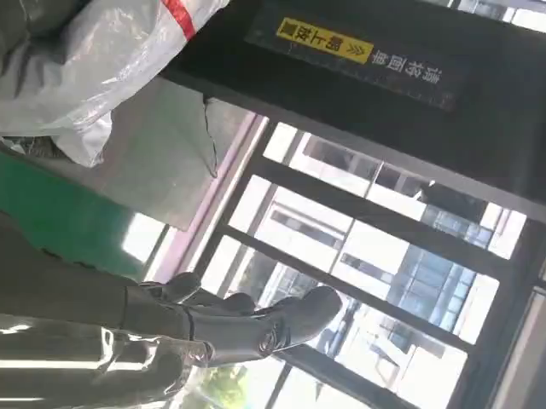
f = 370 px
Tell me the distance between the surface at [532, 49] and the surface at [246, 85]. [cm]
22.3 cm
What's the z-distance of the surface at [369, 110] from the camera? [cm]
30.3 cm
Based on this photo, what's the distance between the surface at [531, 165] and the surface at [472, 107]? [cm]
5.9 cm
